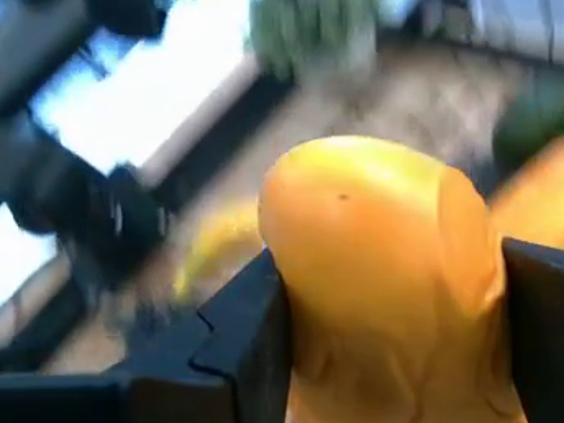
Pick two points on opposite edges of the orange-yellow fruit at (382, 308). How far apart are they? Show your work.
Actual span: about 3.5 cm
Endpoints: (292, 323), (503, 289)
Span in pixels = sqrt((503 - 292)^2 + (323 - 289)^2) = 214 px
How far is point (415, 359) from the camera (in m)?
0.082
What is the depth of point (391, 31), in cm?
57.7
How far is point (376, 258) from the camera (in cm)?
7.9
